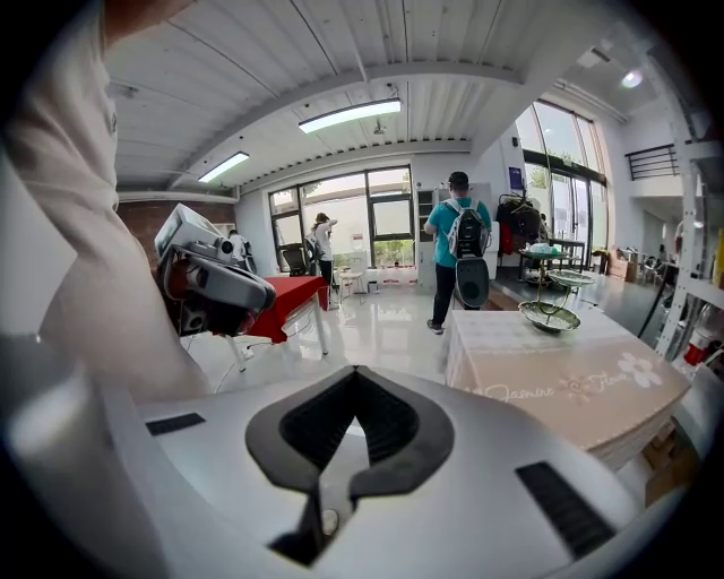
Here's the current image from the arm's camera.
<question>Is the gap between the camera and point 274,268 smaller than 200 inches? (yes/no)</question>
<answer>yes</answer>
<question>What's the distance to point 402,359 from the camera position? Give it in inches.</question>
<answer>It's roughly 58.4 inches from the lens.</answer>
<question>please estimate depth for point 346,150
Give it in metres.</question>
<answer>That's 2.940 metres.</answer>
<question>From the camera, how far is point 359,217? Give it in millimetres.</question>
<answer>3649 millimetres or so.</answer>
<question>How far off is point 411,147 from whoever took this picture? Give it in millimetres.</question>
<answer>Its depth is about 2662 millimetres.</answer>
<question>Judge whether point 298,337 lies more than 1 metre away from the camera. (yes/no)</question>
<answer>yes</answer>
